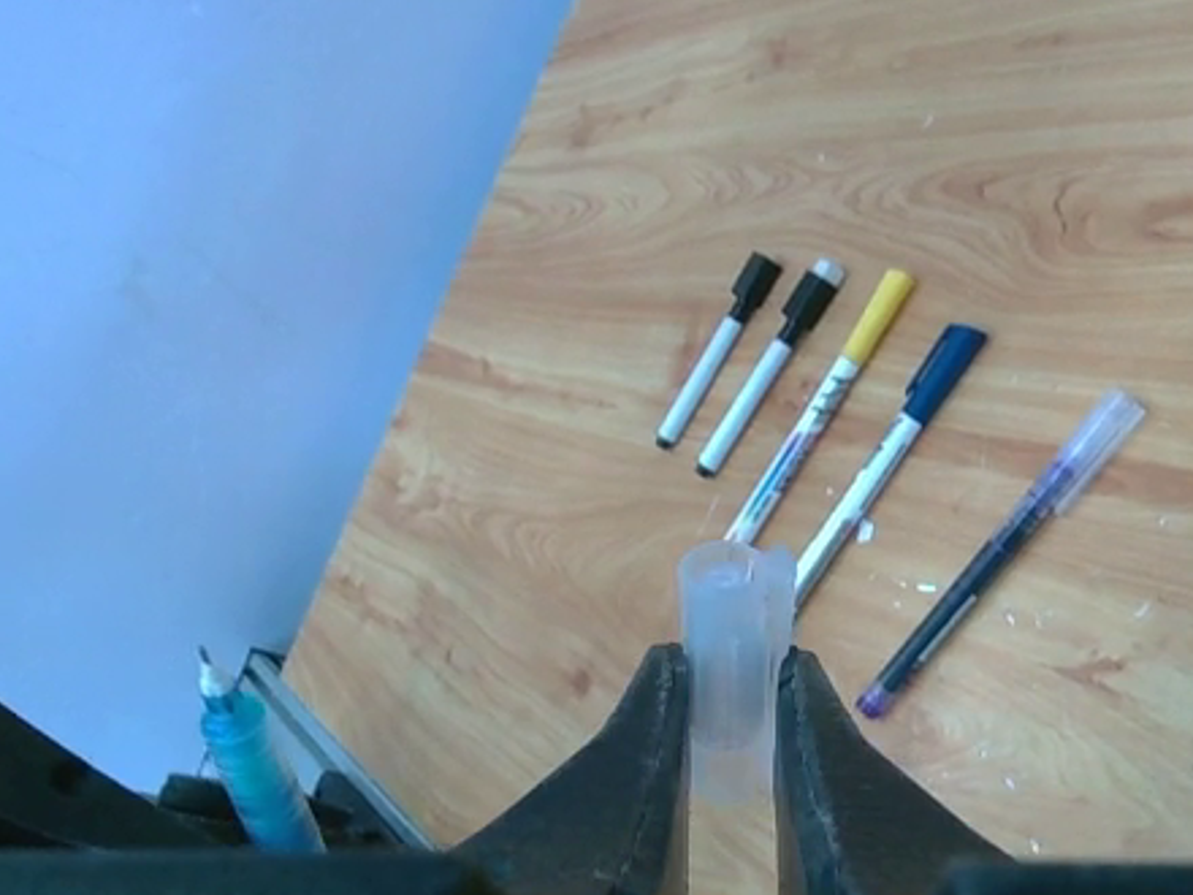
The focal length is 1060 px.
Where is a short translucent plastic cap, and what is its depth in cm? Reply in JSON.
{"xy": [738, 592], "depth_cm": 13.8}
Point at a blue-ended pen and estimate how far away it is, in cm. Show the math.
Position in the image: (1118, 410)
Edges: (872, 715), (1132, 396)
Size in pixels = √((1132 - 872)² + (715 - 396)²) = 412 px
Physical size ≈ 14.0 cm
Distance = focal length · physical size / size in pixels = 1060 · 14.0 / 412 = 36.0 cm
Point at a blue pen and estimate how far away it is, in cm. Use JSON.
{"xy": [961, 343], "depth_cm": 39.8}
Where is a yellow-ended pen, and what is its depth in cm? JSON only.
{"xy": [882, 307], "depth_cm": 43.5}
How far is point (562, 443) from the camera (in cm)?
59.4
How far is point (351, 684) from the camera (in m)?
0.676
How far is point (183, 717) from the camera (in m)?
0.784
